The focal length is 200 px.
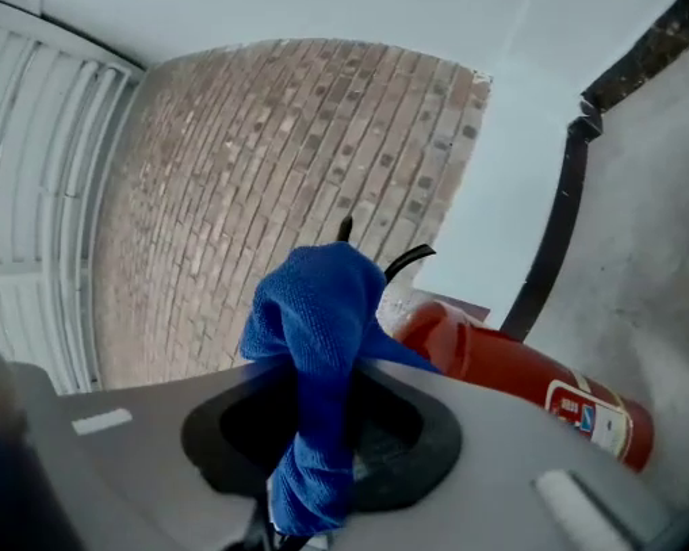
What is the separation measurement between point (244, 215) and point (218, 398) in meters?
0.659

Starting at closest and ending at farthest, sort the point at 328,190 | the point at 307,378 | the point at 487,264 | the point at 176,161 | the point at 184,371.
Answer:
the point at 307,378, the point at 487,264, the point at 328,190, the point at 176,161, the point at 184,371

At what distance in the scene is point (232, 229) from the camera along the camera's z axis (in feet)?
2.036

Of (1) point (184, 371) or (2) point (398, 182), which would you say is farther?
(1) point (184, 371)

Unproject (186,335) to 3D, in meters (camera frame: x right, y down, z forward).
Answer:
(-0.678, 0.274, 0.736)

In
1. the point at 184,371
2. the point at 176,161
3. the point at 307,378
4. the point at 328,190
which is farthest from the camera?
the point at 184,371

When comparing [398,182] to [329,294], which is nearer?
[329,294]

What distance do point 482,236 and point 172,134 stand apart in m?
1.282

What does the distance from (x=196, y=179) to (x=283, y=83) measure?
487 millimetres

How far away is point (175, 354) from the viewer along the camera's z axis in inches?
30.54

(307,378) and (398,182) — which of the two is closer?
(307,378)

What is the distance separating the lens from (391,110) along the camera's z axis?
0.470 m

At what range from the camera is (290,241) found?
0.583m

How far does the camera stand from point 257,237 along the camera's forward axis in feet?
1.980

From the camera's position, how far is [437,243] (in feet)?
1.627

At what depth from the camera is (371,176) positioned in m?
0.512

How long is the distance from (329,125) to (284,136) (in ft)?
0.485

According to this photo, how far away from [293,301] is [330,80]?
2.418ft

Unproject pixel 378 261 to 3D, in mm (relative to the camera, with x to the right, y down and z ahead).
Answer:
(90, -35, 540)

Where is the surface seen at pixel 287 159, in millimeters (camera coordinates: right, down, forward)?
(-170, -353, 551)

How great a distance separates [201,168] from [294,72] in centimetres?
50.2

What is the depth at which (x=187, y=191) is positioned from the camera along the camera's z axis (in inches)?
25.51

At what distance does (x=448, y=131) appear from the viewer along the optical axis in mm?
450
